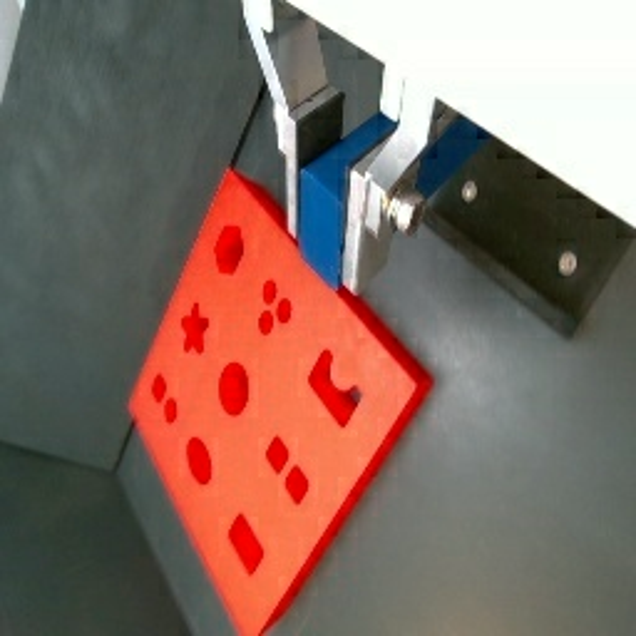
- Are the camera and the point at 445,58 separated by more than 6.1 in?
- No.
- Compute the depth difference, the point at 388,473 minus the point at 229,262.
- Approx. -2.0 in.
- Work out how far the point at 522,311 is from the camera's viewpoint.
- Approx. 10.9 in.
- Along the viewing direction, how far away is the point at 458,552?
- Approx. 11.5 in.
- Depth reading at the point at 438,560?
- Approx. 11.8 in.
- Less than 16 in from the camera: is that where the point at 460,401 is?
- Yes.
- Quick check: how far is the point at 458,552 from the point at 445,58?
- Approx. 11.5 in.
